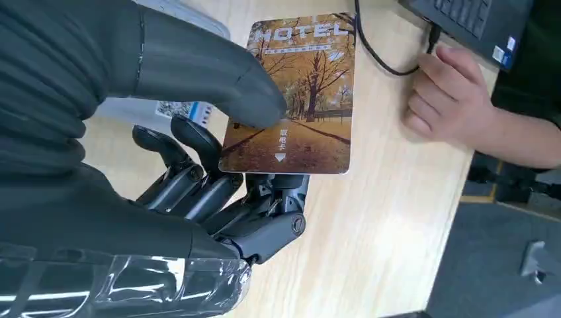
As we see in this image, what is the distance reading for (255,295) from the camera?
0.296 meters

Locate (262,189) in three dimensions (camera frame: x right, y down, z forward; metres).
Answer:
(-0.008, 0.013, 0.130)

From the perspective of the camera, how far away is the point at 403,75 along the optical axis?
324mm

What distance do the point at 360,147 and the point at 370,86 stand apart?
0.225 ft

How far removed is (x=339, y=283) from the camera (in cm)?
36.0

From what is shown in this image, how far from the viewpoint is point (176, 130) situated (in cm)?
14.0

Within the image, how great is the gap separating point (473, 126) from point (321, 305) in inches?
11.12

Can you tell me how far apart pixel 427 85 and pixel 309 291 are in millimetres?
271

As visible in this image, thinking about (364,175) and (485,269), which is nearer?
(364,175)

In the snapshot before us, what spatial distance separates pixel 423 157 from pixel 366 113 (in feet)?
0.436

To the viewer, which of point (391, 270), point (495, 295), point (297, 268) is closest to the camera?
point (297, 268)

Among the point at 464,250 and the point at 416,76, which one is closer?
the point at 416,76

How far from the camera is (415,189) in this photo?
40.2 cm

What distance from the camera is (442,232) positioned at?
46.4 centimetres

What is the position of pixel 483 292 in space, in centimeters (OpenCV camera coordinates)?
(171.1, 110.5, 238.5)

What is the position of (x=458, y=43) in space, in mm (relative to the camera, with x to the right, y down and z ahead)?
(235, -156, 375)

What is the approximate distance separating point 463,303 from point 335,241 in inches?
100.37

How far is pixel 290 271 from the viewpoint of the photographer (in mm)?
315

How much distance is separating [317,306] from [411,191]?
0.652 ft

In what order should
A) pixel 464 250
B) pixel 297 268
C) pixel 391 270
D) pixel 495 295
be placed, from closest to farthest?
pixel 297 268 < pixel 391 270 < pixel 464 250 < pixel 495 295

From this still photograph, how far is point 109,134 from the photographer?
204 mm

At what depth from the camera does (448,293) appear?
2067 mm

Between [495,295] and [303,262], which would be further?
[495,295]
